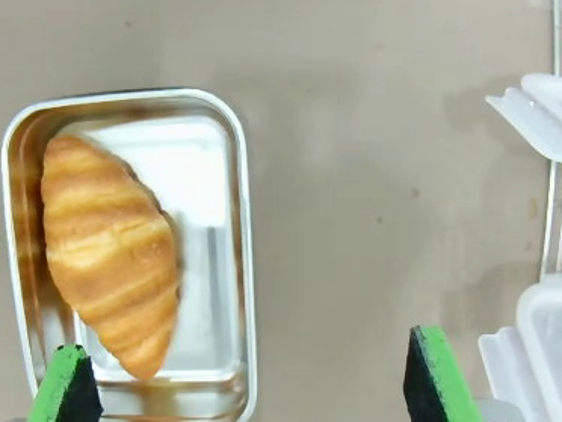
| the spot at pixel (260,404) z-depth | 33.5 cm. |
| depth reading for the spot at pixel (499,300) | 32.6 cm. |
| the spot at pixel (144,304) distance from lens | 28.8 cm. |
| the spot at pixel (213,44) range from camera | 30.4 cm. |
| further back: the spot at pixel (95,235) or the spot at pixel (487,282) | The spot at pixel (487,282). |
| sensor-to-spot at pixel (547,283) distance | 31.8 cm. |
